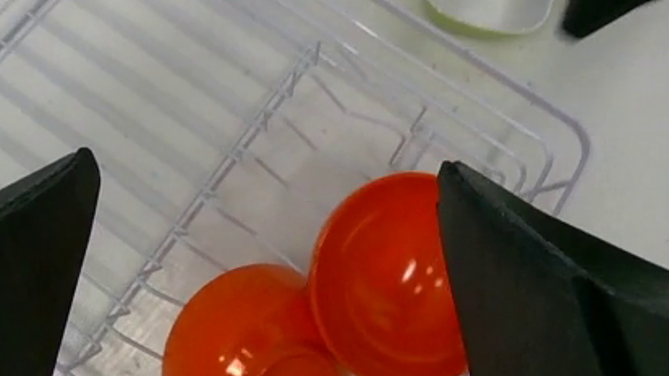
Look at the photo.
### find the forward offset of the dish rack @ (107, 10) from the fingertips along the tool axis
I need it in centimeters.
Something like 29.2 cm.

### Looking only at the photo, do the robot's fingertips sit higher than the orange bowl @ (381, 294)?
Yes.

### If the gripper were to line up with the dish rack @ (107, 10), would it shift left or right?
Easy: left.

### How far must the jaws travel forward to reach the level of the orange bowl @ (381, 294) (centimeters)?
The orange bowl @ (381, 294): 5.8 cm.

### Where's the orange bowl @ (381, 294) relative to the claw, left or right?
Right.

